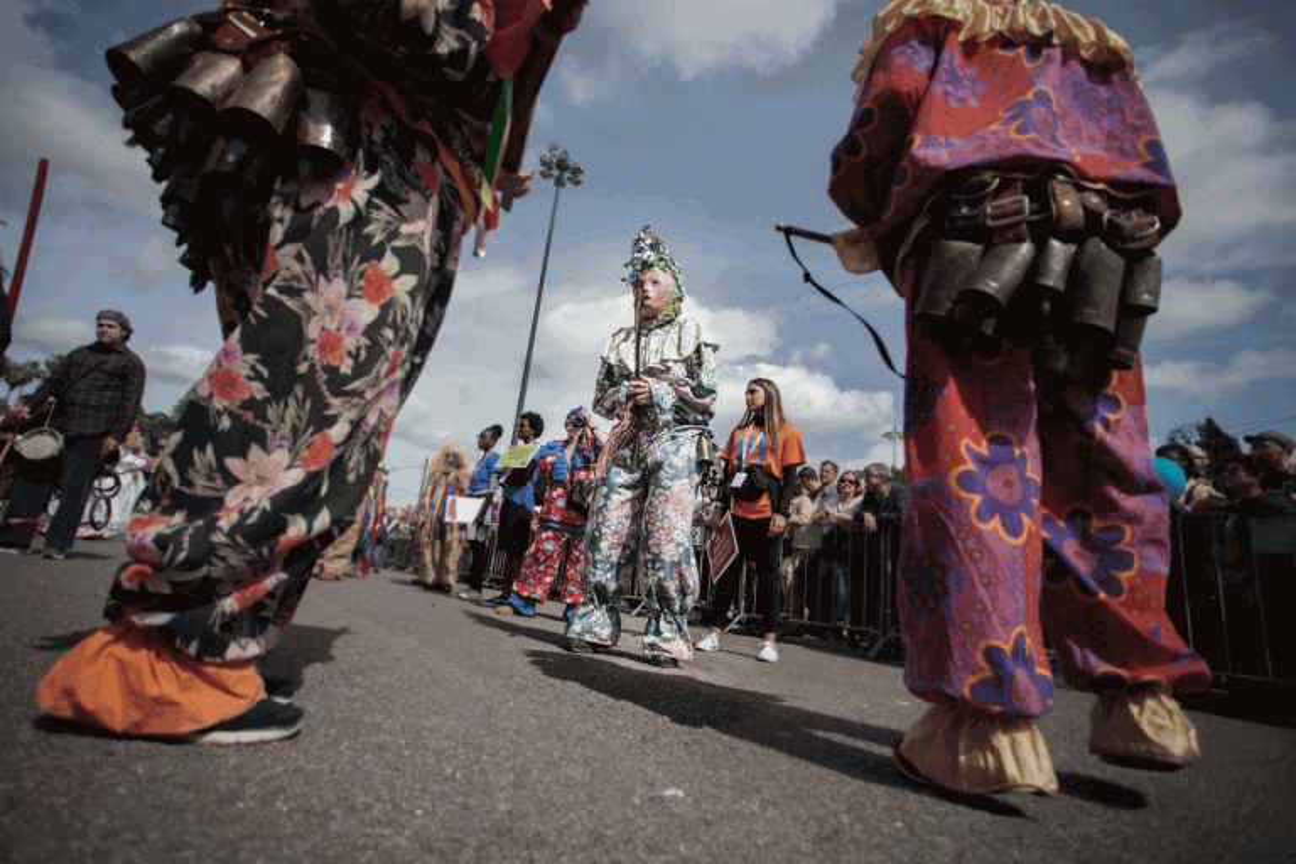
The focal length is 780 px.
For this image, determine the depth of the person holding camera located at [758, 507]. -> ~12.6 feet
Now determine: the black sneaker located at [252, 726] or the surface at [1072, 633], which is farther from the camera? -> The surface at [1072, 633]
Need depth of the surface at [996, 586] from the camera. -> ~4.6 feet
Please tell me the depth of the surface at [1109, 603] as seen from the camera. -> ~4.9 feet
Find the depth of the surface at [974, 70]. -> ~5.2 feet
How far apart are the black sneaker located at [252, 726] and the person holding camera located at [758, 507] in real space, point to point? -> ~9.3 feet
